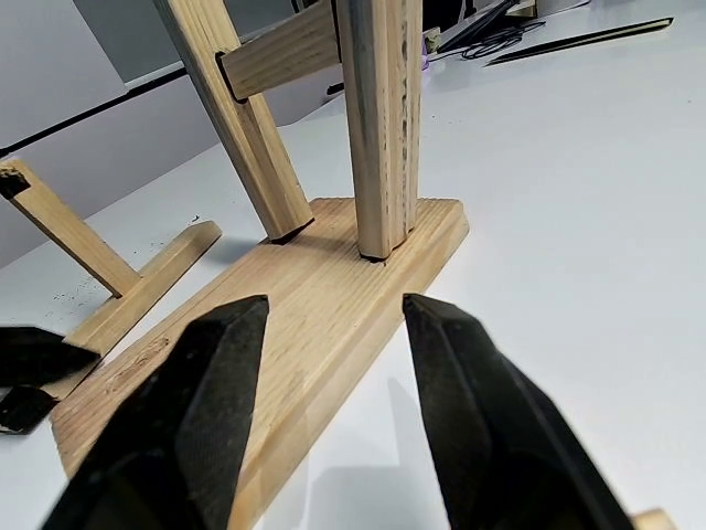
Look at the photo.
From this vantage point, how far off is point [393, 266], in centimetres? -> Close to 17.7 centimetres.
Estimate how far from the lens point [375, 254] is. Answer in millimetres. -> Somewhere near 183 millimetres.
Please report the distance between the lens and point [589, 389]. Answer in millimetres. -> It's roughly 115 millimetres from the lens.
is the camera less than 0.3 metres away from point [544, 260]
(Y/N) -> Y
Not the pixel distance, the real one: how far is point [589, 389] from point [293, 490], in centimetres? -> About 11.1 centimetres apart.
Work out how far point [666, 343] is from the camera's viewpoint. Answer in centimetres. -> Looks like 11.6 centimetres.
